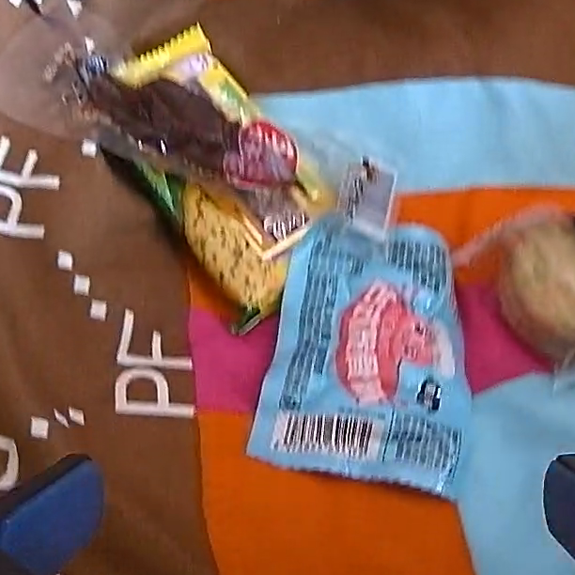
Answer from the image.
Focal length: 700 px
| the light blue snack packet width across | 5.9 cm |
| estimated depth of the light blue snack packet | 20.3 cm |
